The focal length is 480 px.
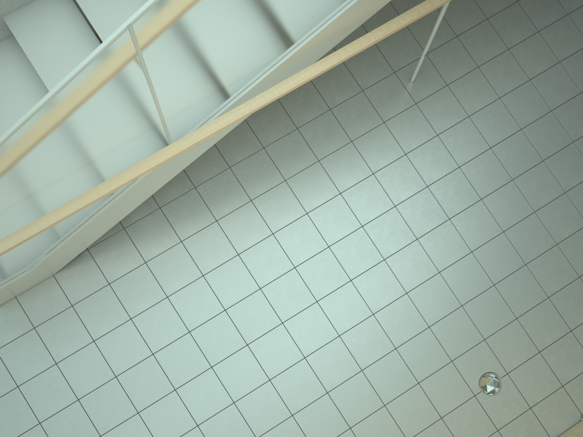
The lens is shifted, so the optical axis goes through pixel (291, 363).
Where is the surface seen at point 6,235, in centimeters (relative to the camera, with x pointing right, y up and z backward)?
(-176, 79, -299)

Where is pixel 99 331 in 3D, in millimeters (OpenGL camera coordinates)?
(-1463, 243, -3692)

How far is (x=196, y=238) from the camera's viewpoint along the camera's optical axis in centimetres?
380

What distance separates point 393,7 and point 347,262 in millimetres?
2259

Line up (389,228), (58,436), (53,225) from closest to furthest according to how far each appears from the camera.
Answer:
(53,225) → (58,436) → (389,228)

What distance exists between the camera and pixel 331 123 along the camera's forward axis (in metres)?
3.96

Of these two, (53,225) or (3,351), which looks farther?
(3,351)

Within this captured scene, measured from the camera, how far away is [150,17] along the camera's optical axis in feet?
7.17

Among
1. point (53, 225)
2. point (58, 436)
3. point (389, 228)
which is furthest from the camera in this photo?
point (389, 228)

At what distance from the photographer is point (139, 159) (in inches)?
121

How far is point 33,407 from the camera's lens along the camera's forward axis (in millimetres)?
3609

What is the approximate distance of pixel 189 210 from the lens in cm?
382

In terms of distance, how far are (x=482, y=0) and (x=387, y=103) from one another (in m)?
1.29

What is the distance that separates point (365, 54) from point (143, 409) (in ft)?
11.3

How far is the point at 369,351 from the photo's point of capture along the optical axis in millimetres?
3790

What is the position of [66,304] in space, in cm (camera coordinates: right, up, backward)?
(-172, 45, -370)

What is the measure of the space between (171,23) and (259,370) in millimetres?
2221

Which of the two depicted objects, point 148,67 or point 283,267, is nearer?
point 148,67

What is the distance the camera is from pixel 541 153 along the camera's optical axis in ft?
13.3

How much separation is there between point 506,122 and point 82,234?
3518mm

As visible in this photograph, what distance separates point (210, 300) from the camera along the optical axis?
3.76 metres

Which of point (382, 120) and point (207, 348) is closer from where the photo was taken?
point (207, 348)

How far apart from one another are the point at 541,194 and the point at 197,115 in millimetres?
2835
